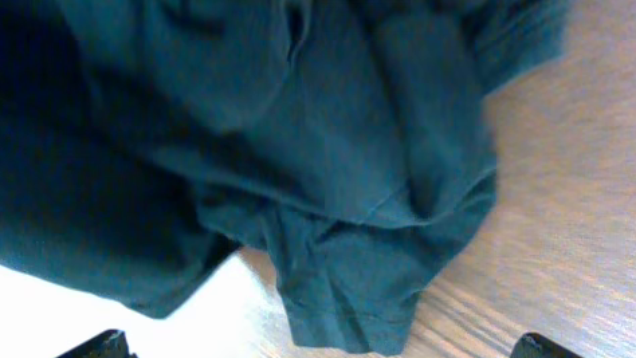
depth at the surface at x=306, y=244: 24 cm.
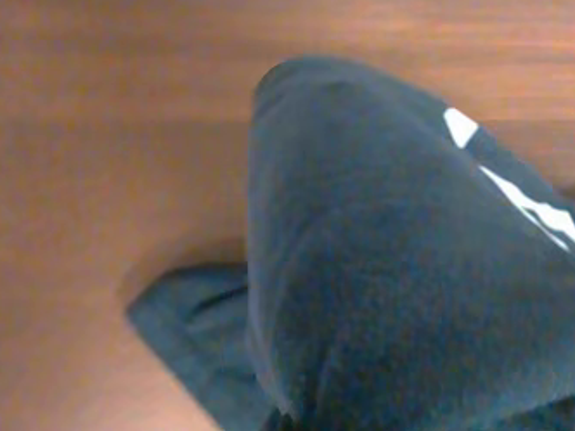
depth at the surface at x=56, y=343: 40 cm.
